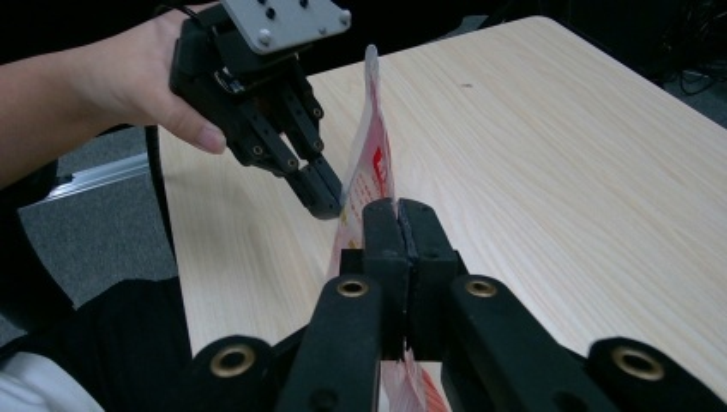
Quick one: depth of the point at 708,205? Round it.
36 cm
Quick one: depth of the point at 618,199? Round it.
37 cm
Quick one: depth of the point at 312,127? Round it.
25 cm
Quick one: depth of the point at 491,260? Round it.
33 cm
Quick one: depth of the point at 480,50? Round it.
53 cm
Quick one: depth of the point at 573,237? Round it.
34 cm
